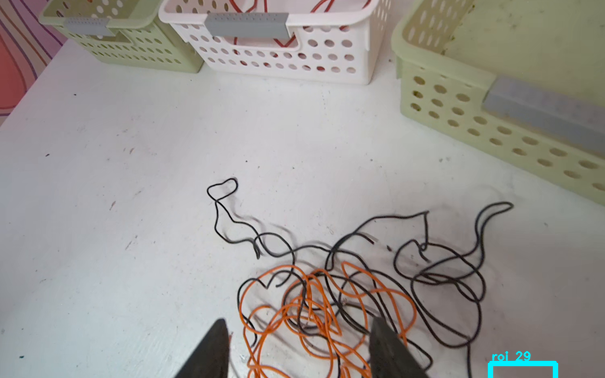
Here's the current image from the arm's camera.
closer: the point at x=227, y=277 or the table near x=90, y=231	the point at x=227, y=277
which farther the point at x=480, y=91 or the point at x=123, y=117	the point at x=123, y=117
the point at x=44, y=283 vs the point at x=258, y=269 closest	the point at x=258, y=269
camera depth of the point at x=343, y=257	217 mm
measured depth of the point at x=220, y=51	278 mm
